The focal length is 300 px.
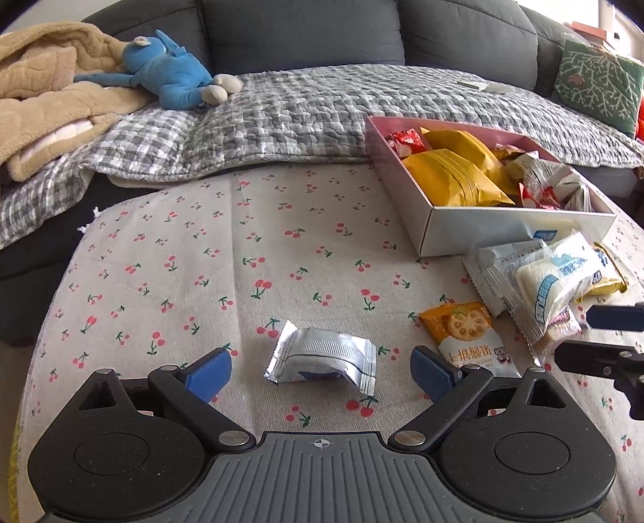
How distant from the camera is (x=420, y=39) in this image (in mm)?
671

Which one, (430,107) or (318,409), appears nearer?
(318,409)

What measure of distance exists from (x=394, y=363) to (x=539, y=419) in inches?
4.71

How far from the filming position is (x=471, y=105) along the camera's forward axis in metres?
0.37

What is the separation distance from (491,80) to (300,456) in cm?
113.1

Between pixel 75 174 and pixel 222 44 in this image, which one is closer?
pixel 75 174

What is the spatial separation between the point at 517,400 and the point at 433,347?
113 mm

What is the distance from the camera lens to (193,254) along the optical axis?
0.796ft

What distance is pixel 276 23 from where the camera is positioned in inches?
22.69

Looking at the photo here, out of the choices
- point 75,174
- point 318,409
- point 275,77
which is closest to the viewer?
point 318,409

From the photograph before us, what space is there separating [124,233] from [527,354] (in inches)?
14.80

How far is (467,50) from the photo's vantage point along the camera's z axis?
0.67 metres

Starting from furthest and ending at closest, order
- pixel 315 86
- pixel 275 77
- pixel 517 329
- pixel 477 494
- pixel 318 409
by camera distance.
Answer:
1. pixel 275 77
2. pixel 315 86
3. pixel 517 329
4. pixel 318 409
5. pixel 477 494

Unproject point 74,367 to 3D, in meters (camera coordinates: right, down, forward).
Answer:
(-0.188, 0.067, 0.162)

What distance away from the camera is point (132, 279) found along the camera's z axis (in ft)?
0.74

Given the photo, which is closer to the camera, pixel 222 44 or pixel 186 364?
pixel 186 364

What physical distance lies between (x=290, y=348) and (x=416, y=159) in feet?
0.72

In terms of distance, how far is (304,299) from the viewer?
20.8cm

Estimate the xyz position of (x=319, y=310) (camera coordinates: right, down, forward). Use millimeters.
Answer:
(-2, 22, 201)

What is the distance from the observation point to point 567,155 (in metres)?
0.38

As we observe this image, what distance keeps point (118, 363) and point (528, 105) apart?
0.71 m

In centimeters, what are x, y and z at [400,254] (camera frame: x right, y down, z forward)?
(6.3, -2.0, 23.8)

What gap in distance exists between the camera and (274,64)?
0.64 metres
